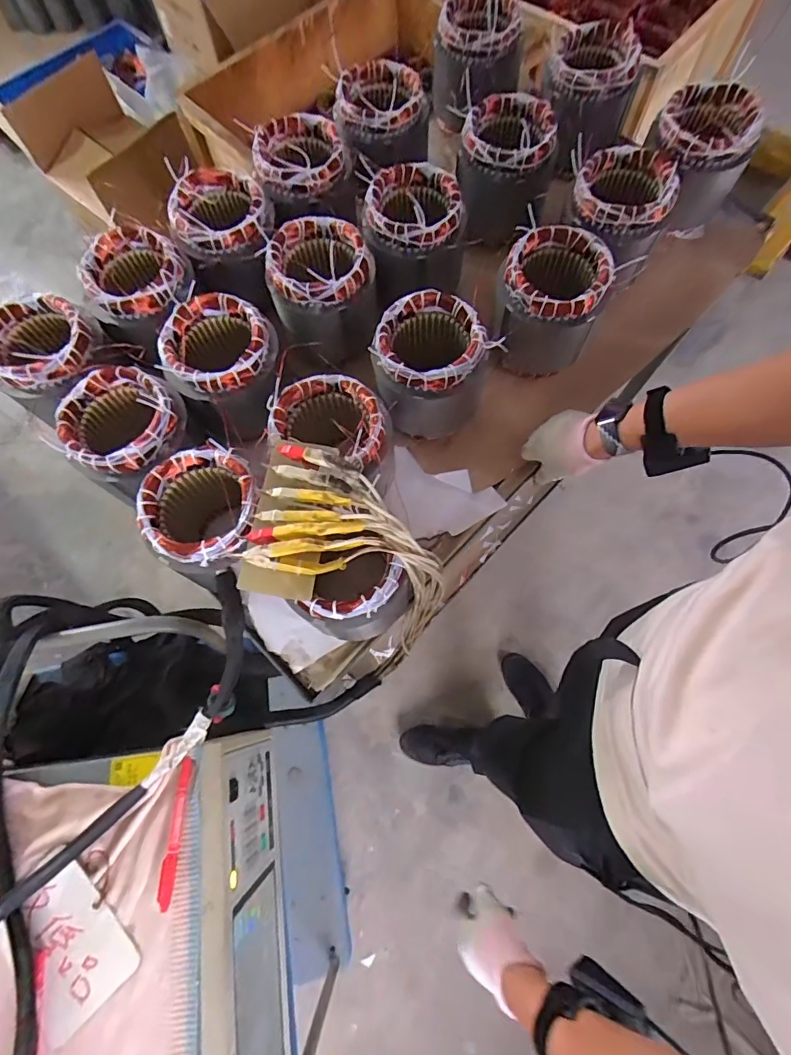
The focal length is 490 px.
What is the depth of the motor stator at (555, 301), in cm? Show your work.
Opposite edges: (552, 224), (552, 375)
Real span across the view ≈ 22.5 cm
Apparent span = 375 - 224 = 151 px
Depth = focal length * real span / apparent span = 490 * 22.5 / 151 = 73.0 cm
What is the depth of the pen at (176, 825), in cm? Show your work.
Opposite edges: (189, 756), (160, 912)
Real span across the view ≈ 16.9 cm
Apparent span = sqrt((189 - 160)^2 + (912 - 756)^2) = 159 px
Depth = focal length * real span / apparent span = 490 * 16.9 / 159 = 52.1 cm
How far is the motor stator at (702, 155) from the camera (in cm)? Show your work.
Opposite edges: (754, 92), (666, 230)
Real span across the view ≈ 26.2 cm
Apparent span = sqrt((754 - 666)^2 + (230 - 92)^2) = 164 px
Depth = focal length * real span / apparent span = 490 * 26.2 / 164 = 78.3 cm
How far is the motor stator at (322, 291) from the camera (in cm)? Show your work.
Opposite edges: (332, 216), (332, 365)
Real span across the view ≈ 22.4 cm
Apparent span = 365 - 216 = 149 px
Depth = focal length * real span / apparent span = 490 * 22.4 / 149 = 73.7 cm
